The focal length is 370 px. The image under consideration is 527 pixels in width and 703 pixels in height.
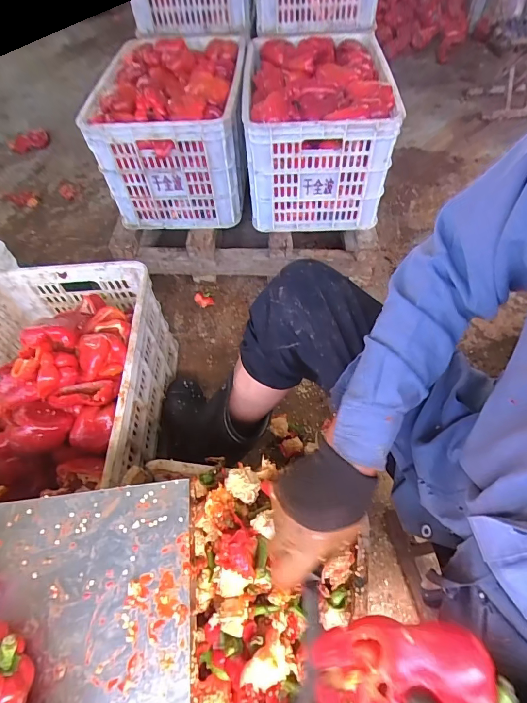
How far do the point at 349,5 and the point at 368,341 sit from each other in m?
1.149

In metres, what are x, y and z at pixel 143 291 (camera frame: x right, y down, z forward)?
(-0.247, -0.124, 0.773)

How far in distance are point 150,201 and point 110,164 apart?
0.125m

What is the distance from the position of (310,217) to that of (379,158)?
0.218 meters

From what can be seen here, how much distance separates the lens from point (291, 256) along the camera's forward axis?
1.042 m

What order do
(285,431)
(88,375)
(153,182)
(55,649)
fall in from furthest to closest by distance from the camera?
(153,182) → (285,431) → (88,375) → (55,649)

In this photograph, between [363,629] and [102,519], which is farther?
[102,519]

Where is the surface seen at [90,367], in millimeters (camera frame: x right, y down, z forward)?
(-317, 30, 684)

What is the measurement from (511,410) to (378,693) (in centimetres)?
24.2

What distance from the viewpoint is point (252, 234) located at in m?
1.281

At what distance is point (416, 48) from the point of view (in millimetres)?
2124

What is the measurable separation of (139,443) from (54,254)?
0.888m

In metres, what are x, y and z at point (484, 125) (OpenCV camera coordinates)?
(0.945, -0.964, 1.601)

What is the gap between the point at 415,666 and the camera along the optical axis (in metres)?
0.273

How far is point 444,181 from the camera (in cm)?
141.0

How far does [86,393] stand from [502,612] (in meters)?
0.661

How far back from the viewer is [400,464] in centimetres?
47.3

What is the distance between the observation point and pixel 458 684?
257 mm

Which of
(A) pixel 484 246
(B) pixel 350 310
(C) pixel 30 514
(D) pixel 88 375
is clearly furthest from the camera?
(D) pixel 88 375

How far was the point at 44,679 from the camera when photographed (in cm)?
36.1

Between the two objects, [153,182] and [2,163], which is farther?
[2,163]

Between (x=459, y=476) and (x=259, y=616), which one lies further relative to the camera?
(x=259, y=616)

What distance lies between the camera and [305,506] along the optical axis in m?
0.377
